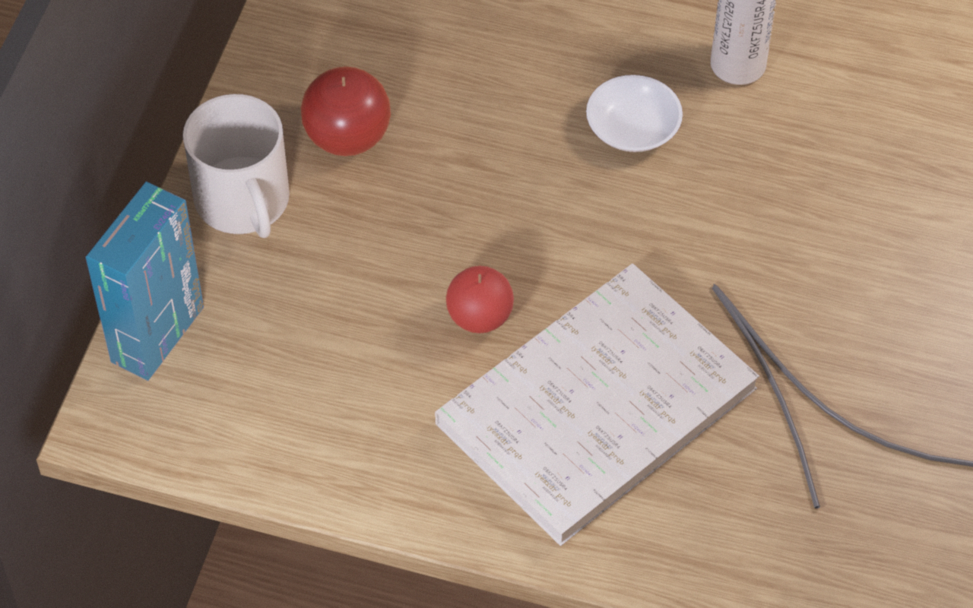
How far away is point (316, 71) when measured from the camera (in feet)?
7.54

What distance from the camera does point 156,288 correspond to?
2035 mm

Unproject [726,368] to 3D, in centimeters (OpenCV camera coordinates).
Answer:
(20.8, 5.6, 208.8)

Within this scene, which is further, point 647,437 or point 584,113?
point 584,113

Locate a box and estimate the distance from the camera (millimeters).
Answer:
[146,280], 2010 millimeters

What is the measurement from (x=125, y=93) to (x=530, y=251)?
0.41 meters

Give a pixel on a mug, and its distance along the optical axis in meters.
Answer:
(237, 146), 2.223 meters

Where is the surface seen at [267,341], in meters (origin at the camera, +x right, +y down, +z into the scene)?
(-0.194, 0.033, 2.128)

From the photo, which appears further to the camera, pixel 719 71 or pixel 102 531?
pixel 102 531

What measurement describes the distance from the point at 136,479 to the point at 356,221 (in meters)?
0.33

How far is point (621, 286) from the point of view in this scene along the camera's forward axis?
213.5cm

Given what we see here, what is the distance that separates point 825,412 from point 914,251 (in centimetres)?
19.6

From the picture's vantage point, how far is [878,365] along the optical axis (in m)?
2.12

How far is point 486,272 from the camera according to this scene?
6.905 feet

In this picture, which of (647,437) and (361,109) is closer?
(647,437)

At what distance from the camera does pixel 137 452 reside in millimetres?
2064

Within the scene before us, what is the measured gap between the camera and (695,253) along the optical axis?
85.89 inches

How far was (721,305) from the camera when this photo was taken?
7.054 feet

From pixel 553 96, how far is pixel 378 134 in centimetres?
18.2
